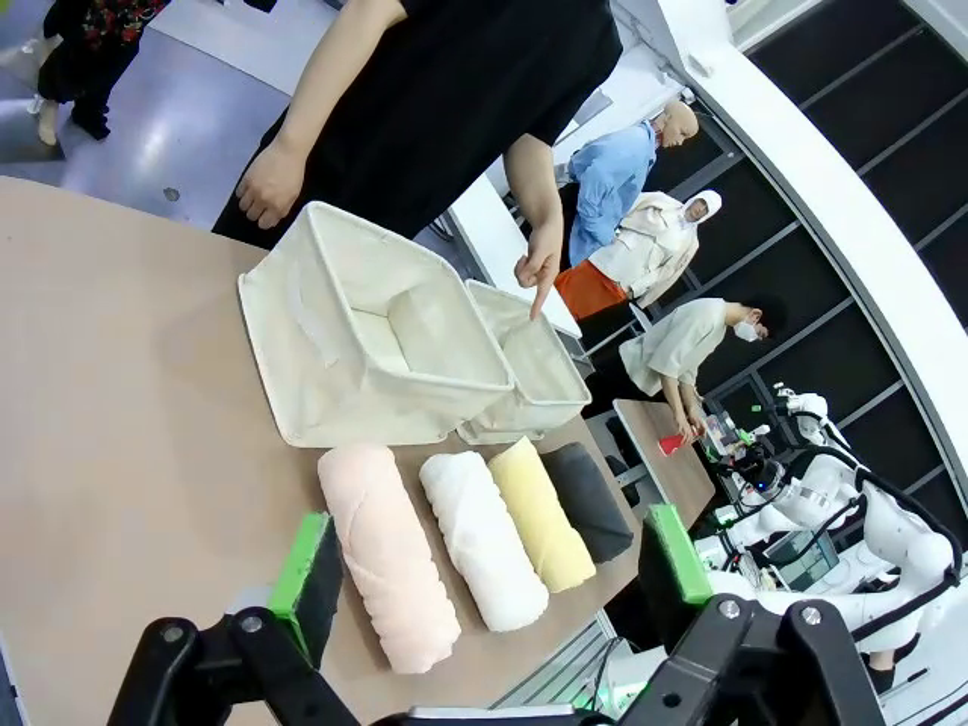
> I'd like to know the width of the white towel near <481, 537>. Measure in m. A rough figure will do. Answer in a sentence.
To grasp the white towel near <481, 537>, the gripper must open about 0.08 m.
> Measure how far the white towel near <481, 537> and the dark grey roll near <586, 499> are from each other. Measure in m. A rough figure will do. Answer in a sentence.
The estimated distance from the dark grey roll near <586, 499> to the white towel near <481, 537> is 0.34 m.
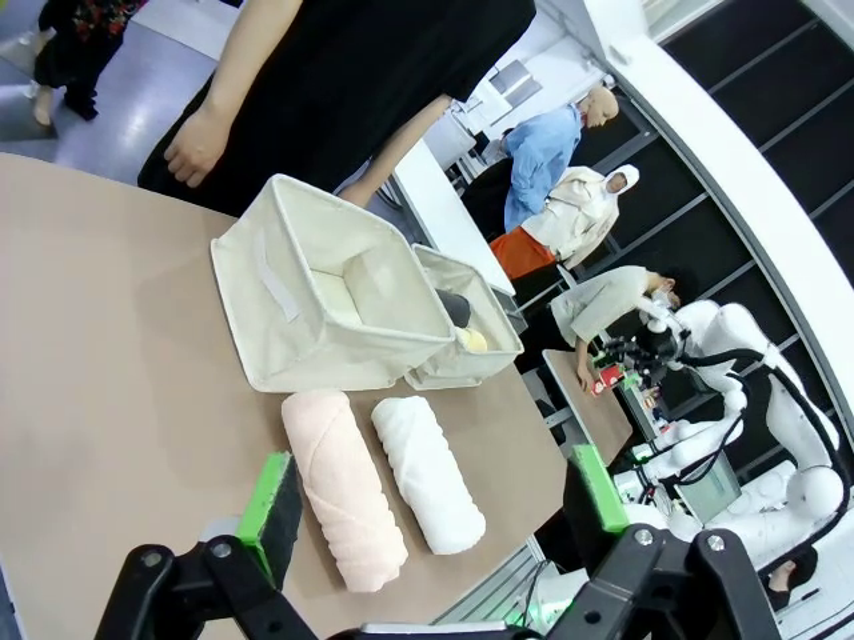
> Measure how far the white towel near <429, 476> and the pale pink towel near <342, 486> are from each other. Measure in m. A rough figure will do. Answer in a sentence.
The estimated distance from the pale pink towel near <342, 486> to the white towel near <429, 476> is 0.15 m.
